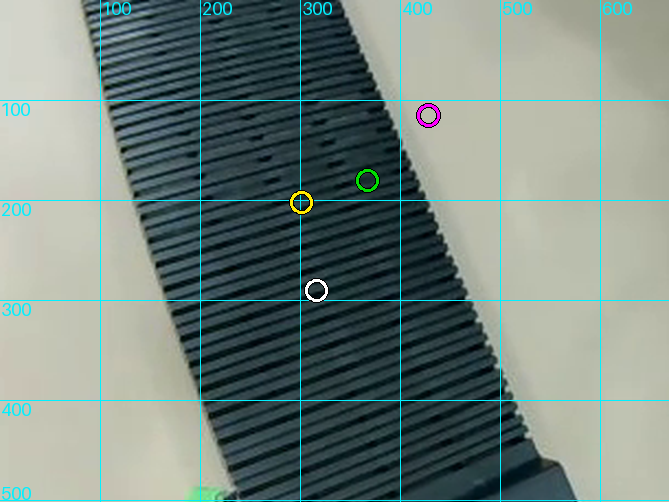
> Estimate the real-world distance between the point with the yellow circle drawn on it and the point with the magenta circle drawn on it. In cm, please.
Roughly 13.0 centimetres in a straight line.
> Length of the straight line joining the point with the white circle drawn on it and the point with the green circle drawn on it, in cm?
It's about 8.2 centimetres.
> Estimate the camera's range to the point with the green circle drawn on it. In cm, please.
It's about 51.0 centimetres away.
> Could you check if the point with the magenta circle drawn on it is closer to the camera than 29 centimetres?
No.
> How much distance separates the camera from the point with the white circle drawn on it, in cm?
Roughly 47.8 centimetres.
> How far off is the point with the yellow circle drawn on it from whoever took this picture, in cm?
The depth is 49.6 centimetres.
